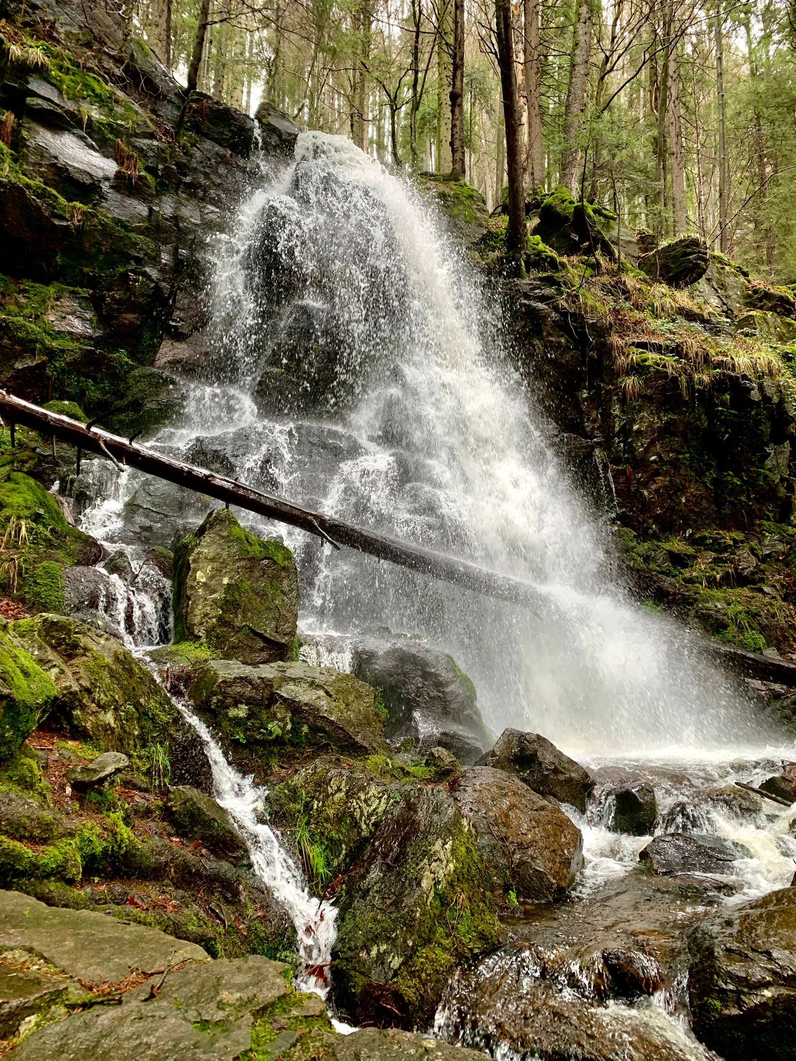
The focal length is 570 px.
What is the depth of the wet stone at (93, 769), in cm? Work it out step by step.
Endpoints: (70, 784), (127, 757)
Physical span ≈ 32.3 cm
Apparent span = √((127 − 70)² + (784 − 757)²) = 63 px
Depth = focal length × physical span / apparent span = 570 × 32.3 / 63 = 292.2 cm
